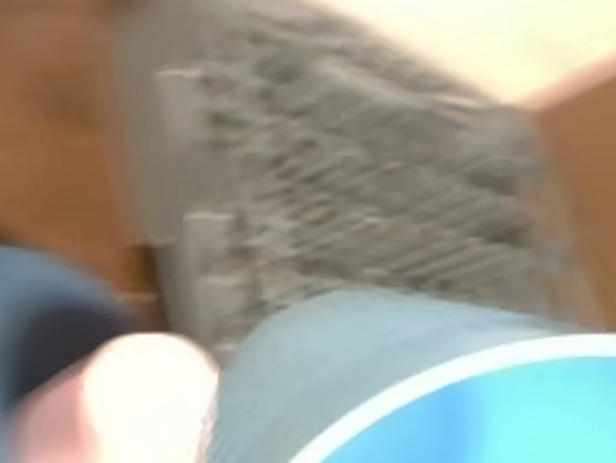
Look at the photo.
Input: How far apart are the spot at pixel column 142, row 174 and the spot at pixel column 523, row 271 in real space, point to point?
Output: ~48.2cm
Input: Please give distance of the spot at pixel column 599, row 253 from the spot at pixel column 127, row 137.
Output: I get 69.9cm.
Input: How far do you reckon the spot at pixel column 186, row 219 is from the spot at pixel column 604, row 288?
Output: Close to 69.4cm.
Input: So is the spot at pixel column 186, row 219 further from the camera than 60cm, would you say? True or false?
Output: False.
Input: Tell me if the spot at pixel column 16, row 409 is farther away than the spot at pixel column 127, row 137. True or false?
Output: False.
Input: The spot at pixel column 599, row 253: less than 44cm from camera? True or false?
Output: False.
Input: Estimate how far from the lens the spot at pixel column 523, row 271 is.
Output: It's roughly 85.3cm from the lens.
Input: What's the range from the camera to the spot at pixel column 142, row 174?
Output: Somewhere near 49.9cm.
